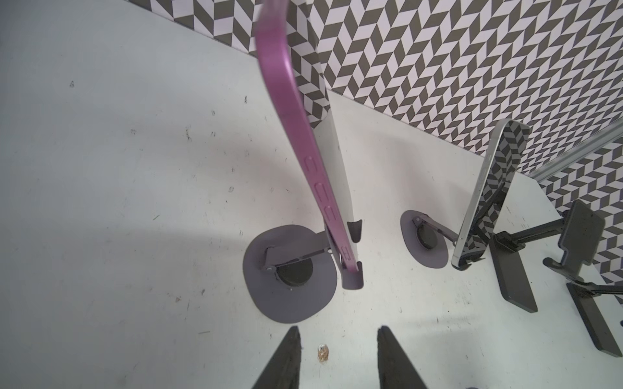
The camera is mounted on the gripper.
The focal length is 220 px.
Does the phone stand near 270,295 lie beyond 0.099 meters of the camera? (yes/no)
Yes
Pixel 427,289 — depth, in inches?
10.6
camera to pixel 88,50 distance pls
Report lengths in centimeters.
22.3
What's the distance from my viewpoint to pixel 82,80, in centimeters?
20.5
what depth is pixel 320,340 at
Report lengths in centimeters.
18.6
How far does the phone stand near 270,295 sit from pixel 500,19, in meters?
0.525
